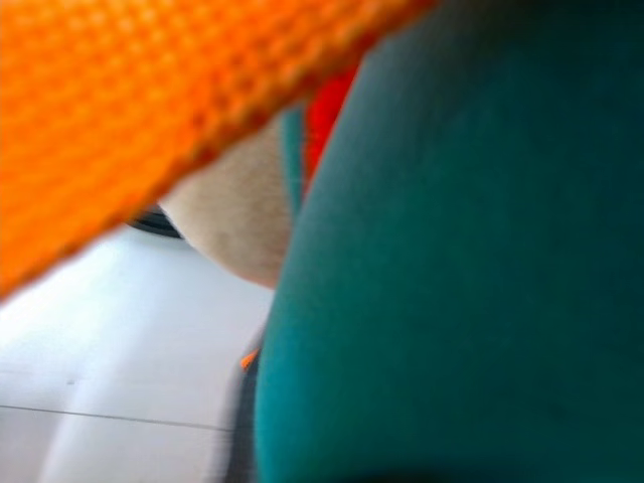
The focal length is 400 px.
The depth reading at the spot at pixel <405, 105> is 6.6 cm.
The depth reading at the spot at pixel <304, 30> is 6.5 cm.
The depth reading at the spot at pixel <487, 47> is 6.1 cm.
